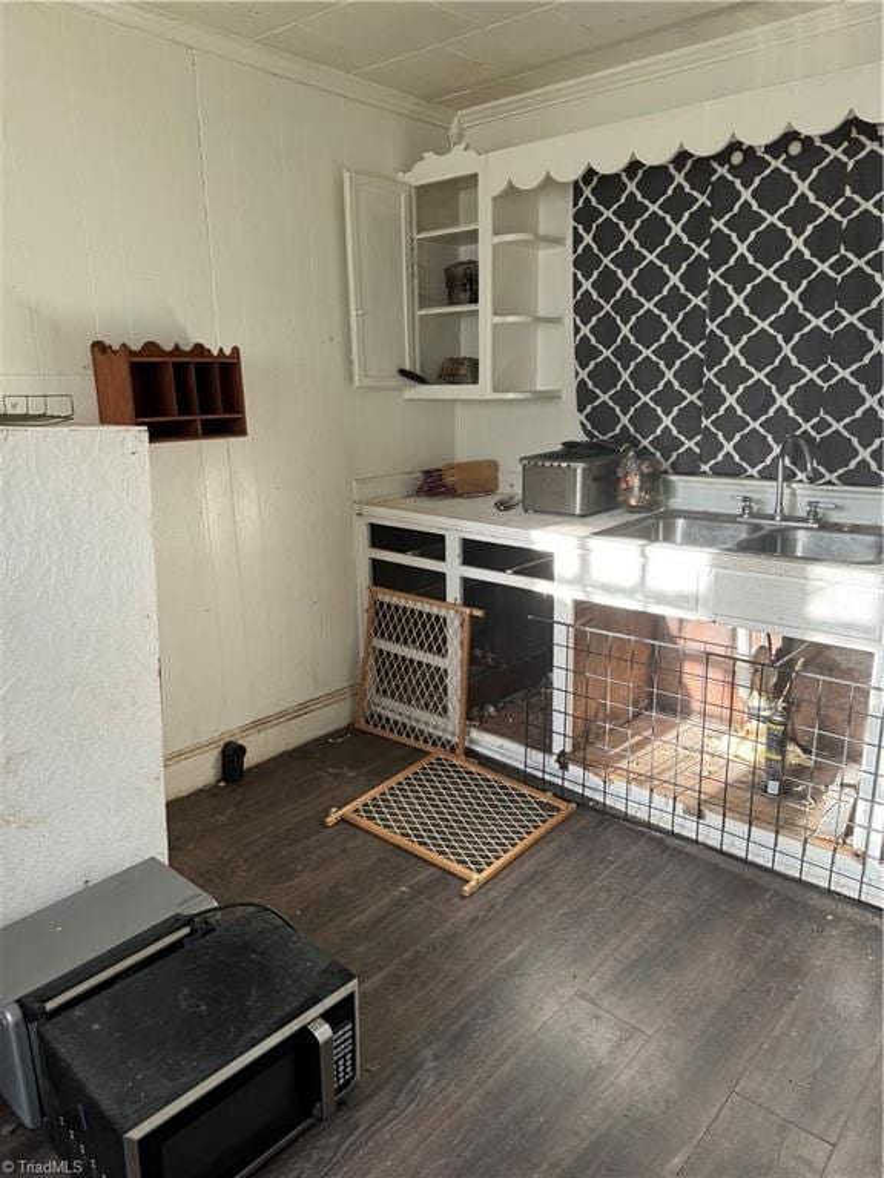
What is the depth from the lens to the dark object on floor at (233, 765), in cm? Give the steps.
Edges: (233, 740), (232, 784)
Actual size parallel to the image plane ≈ 15.2 cm
Size in pixels = √((233 − 232)² + (784 − 740)²) = 44 px
Focal length ≈ 840 px
Distance from the camera = focal length × actual size ÷ size in pixels = 840 × 15.2 ÷ 44 = 290.2 cm
